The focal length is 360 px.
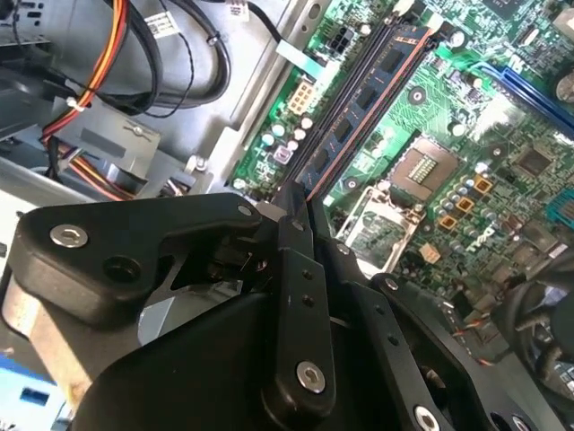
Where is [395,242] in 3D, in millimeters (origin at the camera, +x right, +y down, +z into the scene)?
(89, 23, 289)

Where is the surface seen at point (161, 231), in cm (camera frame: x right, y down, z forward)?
(-2.9, 0.4, 8.3)

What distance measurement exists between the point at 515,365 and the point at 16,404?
0.988ft

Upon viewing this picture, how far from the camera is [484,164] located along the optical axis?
25.8cm

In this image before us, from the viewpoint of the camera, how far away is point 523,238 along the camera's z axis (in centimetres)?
28.8

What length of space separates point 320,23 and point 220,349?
0.686ft

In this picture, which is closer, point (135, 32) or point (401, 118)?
point (135, 32)

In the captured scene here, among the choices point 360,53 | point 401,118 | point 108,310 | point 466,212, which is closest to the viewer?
point 108,310

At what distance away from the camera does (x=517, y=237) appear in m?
0.287

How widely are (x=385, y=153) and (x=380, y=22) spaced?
85 millimetres

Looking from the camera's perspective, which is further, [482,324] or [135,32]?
[482,324]

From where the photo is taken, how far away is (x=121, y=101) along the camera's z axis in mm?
222

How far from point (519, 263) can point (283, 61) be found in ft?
0.822

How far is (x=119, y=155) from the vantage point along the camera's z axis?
0.213 m

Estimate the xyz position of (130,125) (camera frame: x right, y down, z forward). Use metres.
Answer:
(-0.090, -0.052, 0.204)

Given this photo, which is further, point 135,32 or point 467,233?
point 467,233

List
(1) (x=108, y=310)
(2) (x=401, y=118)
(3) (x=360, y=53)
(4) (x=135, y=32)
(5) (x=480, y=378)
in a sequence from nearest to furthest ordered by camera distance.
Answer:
(1) (x=108, y=310) → (5) (x=480, y=378) → (4) (x=135, y=32) → (3) (x=360, y=53) → (2) (x=401, y=118)

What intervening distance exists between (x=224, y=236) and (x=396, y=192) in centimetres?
19.6

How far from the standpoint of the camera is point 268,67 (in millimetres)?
241

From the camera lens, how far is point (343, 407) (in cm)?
6.7

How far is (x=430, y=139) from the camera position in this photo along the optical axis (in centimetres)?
24.9

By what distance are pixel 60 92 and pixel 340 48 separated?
0.165 metres

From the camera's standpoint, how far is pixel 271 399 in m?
0.060
